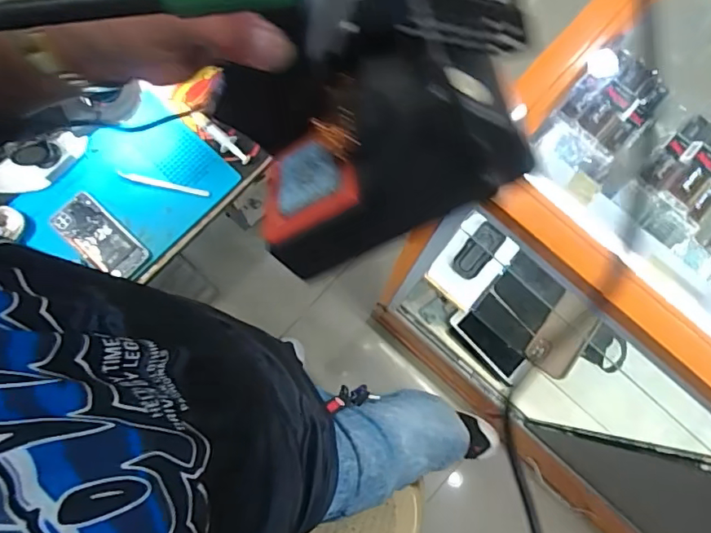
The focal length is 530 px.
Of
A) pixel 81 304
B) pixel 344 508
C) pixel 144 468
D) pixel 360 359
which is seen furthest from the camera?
pixel 360 359

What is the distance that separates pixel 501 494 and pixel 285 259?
5.050 ft

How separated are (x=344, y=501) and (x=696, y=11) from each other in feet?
3.12

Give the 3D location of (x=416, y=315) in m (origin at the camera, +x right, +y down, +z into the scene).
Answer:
(0.138, 0.112, 1.210)

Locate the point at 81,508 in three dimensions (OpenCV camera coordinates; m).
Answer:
(-0.129, 0.114, 0.251)

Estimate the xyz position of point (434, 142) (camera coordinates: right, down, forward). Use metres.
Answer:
(0.030, -0.047, 0.201)

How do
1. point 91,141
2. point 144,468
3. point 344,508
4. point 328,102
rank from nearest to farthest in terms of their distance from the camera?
point 328,102 → point 144,468 → point 344,508 → point 91,141

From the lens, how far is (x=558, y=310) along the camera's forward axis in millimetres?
928

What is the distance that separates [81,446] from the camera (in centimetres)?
27.1

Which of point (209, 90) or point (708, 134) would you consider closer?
point (708, 134)

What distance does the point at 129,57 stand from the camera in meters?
0.27

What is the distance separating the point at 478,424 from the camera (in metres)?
1.32

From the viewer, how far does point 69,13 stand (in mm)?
198

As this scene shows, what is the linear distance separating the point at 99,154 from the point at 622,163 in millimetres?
787

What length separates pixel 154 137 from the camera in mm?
857

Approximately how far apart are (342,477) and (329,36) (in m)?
0.56

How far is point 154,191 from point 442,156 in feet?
2.44

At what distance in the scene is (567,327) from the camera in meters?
0.93

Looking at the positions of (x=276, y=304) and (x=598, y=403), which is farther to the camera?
(x=276, y=304)

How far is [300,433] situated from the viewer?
23.34 inches

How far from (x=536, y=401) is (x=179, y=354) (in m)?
0.99

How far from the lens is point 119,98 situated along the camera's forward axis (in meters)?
0.72

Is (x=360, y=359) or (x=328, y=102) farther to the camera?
(x=360, y=359)
